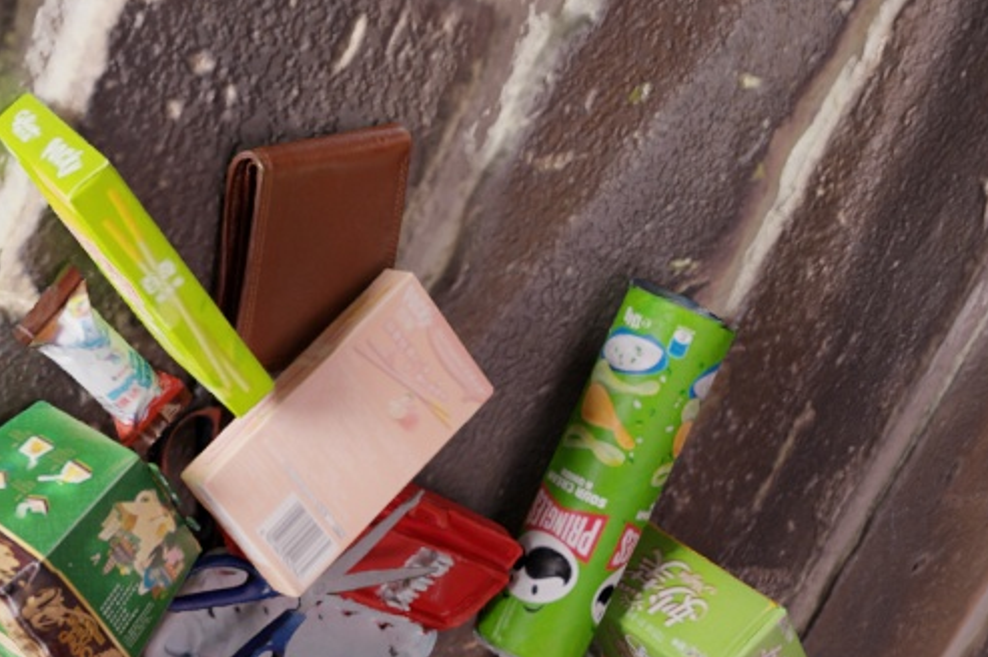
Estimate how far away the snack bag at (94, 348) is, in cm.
89.4
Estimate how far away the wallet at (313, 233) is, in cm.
92.7
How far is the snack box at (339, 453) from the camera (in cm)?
93.6
